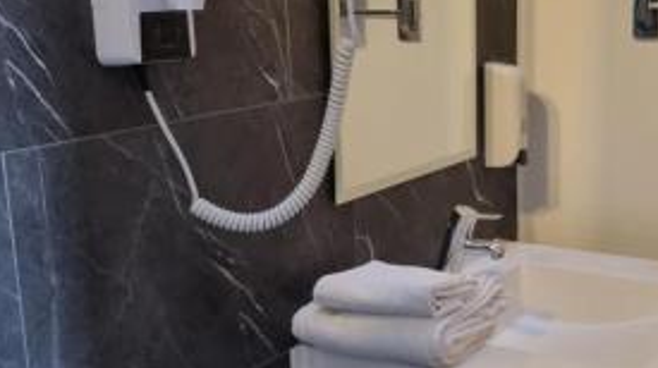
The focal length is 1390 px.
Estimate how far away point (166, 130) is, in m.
1.54
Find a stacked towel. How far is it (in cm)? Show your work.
Position in the image: (403, 314)
Edges: (295, 316), (501, 311)
Span in the image = √((501 - 295)² + (316 - 311)²) = 206 px
True span ≈ 25.4 cm
Distance from the camera = focal length · true span / span in the image = 1390 · 25.4 / 206 = 171.4 cm
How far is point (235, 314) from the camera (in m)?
1.70
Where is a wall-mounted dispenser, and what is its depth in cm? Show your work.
Position in the image: (503, 115)
Edges: (498, 60), (506, 166)
Span in the image = √((506 - 498)² + (166 - 60)²) = 106 px
True span ≈ 16.8 cm
Distance from the camera = focal length · true span / span in the image = 1390 · 16.8 / 106 = 220.3 cm
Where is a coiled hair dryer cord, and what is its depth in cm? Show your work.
Position in the image: (309, 173)
Edges: (195, 216), (355, 53)
Span in the image = √((355 - 195)² + (216 - 53)²) = 228 px
True span ≈ 26.4 cm
Distance from the camera = focal length · true span / span in the image = 1390 · 26.4 / 228 = 160.9 cm
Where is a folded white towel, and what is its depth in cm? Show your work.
Position in the image: (405, 330)
Edges: (295, 335), (494, 326)
Span in the image = √((494 - 295)² + (335 - 326)²) = 199 px
True span ≈ 24.5 cm
Distance from the camera = focal length · true span / span in the image = 1390 · 24.5 / 199 = 171.1 cm
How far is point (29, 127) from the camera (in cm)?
141.9
